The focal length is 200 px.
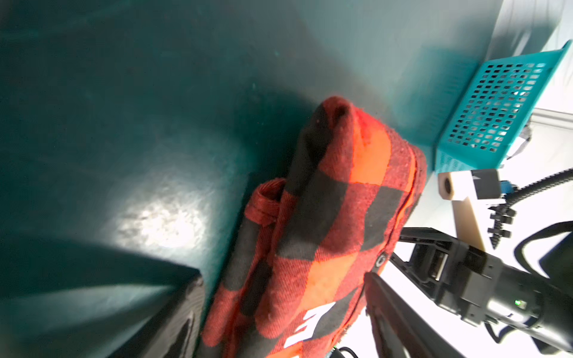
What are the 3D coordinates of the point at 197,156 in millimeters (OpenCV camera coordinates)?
(-29, -5, 67)

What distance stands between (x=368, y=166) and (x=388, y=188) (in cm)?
2.7

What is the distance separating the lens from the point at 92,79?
0.043m

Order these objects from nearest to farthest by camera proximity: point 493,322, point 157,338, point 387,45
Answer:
point 157,338, point 387,45, point 493,322

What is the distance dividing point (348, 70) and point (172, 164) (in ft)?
0.305

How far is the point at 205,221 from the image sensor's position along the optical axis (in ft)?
0.263

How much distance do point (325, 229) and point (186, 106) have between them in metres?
0.061

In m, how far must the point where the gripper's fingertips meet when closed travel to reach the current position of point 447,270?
0.219

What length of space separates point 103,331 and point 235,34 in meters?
0.101

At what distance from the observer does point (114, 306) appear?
68 millimetres

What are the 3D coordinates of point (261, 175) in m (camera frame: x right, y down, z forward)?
(-0.011, 0.000, 0.091)

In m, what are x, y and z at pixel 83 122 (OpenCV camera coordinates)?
(-0.045, -0.011, 0.045)

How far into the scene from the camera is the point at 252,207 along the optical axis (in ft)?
0.276

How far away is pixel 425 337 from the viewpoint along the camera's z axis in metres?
0.062

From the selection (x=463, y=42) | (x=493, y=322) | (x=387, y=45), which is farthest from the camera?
(x=463, y=42)

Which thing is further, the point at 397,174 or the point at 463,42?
the point at 463,42

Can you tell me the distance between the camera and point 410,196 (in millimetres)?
124

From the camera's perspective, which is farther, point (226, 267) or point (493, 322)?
point (493, 322)

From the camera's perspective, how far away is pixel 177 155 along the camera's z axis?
6.2cm

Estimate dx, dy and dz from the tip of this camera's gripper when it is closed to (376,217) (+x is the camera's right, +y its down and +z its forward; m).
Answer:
(0.047, -0.031, 0.007)

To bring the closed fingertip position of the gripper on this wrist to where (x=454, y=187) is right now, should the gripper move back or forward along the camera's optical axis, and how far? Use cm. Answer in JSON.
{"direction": "forward", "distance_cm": 12.9}

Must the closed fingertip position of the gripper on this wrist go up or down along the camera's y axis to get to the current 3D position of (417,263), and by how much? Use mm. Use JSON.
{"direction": "down", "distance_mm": 48}

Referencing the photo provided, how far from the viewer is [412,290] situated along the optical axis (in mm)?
626

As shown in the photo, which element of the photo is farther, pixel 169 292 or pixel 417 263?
pixel 417 263

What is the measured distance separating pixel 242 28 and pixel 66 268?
0.080 metres

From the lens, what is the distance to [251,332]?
8.3 centimetres

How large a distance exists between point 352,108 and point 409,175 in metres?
0.067
